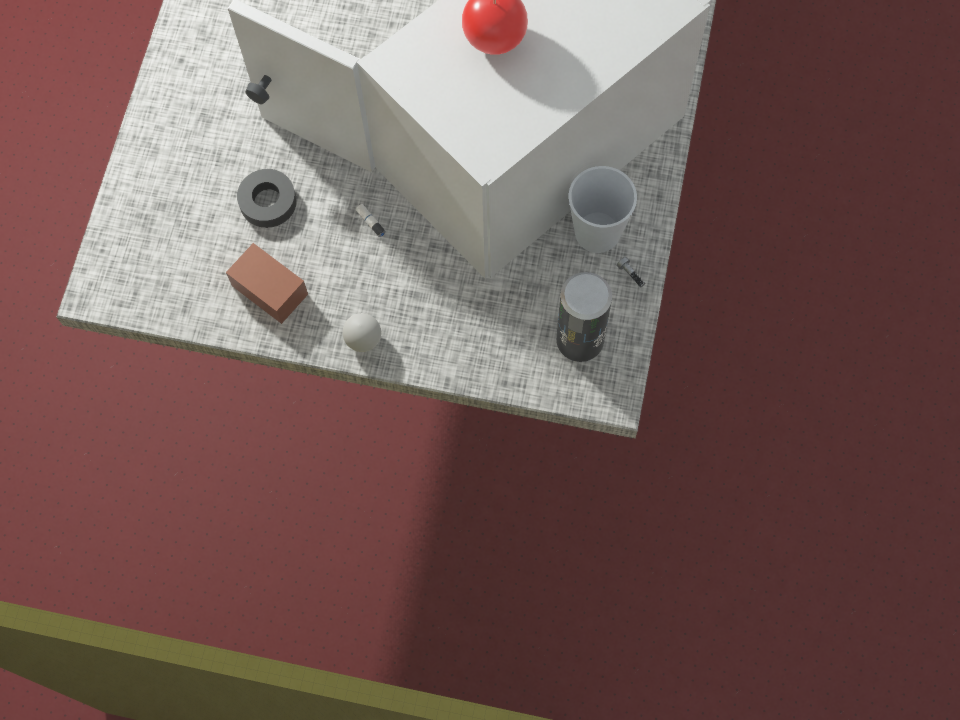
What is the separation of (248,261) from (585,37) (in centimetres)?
44.5

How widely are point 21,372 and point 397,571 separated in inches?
27.39

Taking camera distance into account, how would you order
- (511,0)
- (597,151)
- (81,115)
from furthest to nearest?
1. (81,115)
2. (597,151)
3. (511,0)

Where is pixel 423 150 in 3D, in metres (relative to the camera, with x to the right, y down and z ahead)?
(-0.058, -0.217, 1.475)

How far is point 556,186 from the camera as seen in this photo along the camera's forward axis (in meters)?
1.547

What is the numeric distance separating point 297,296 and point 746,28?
1.244m

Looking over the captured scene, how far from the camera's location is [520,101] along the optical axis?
56.50 inches

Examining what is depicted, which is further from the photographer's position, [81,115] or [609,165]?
[81,115]

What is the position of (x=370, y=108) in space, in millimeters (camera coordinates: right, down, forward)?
(-117, -269, 1524)

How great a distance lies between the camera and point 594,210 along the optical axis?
163.4 centimetres

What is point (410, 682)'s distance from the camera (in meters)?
2.122

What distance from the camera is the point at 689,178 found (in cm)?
240.4

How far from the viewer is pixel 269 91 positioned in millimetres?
1611

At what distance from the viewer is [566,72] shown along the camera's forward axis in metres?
1.446

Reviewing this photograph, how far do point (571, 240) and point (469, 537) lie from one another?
70.9cm

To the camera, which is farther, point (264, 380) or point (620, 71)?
point (264, 380)

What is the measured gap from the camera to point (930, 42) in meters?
2.488
